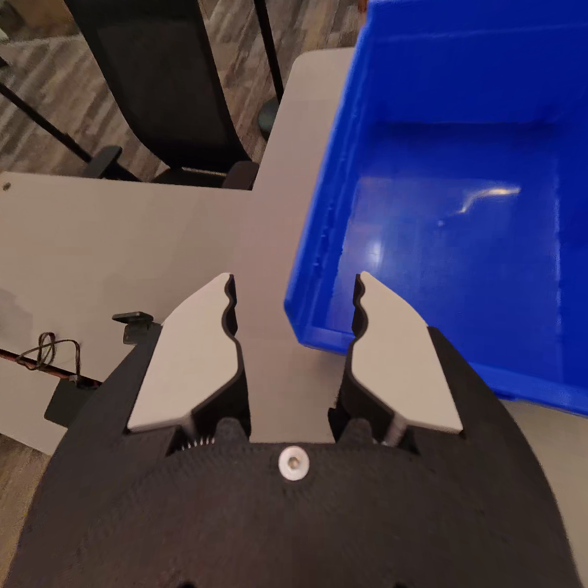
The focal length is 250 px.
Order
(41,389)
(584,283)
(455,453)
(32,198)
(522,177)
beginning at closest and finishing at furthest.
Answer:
(455,453) → (584,283) → (522,177) → (41,389) → (32,198)

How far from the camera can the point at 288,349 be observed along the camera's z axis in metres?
0.24

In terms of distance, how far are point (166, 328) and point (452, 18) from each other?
0.33 meters

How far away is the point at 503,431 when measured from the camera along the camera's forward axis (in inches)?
2.28

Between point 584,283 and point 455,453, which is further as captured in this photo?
point 584,283

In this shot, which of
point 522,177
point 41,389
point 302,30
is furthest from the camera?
point 302,30

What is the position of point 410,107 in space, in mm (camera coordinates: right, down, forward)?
(131, -209, 276)

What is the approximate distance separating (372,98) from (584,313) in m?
0.28

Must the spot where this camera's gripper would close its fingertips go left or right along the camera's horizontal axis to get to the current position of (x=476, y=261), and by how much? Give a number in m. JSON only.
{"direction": "right", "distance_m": 0.167}

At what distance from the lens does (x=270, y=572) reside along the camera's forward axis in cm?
3.7

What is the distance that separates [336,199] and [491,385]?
0.17m

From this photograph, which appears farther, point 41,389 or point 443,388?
point 41,389

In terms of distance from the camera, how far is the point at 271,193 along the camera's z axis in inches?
11.71

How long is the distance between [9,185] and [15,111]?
2.57 meters

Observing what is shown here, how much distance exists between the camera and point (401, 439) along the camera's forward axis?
0.203 feet

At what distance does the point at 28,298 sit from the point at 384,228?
994mm

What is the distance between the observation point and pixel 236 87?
6.148ft

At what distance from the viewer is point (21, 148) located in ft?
7.06

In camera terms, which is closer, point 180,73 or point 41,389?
point 41,389

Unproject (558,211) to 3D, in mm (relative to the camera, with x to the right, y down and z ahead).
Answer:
(241, -75, 225)

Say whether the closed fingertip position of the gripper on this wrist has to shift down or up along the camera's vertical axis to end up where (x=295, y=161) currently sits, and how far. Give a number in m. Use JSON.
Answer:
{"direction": "up", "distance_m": 0.154}

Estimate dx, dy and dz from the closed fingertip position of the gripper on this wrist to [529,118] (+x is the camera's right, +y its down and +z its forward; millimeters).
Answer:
(246, -173, 115)

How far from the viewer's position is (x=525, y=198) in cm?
23.5

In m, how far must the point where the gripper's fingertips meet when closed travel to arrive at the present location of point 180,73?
0.92

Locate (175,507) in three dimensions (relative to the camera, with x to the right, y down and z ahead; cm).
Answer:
(-2.1, 3.7, 4.3)

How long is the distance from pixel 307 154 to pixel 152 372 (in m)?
0.31

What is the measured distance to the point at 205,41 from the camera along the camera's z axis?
65.0cm
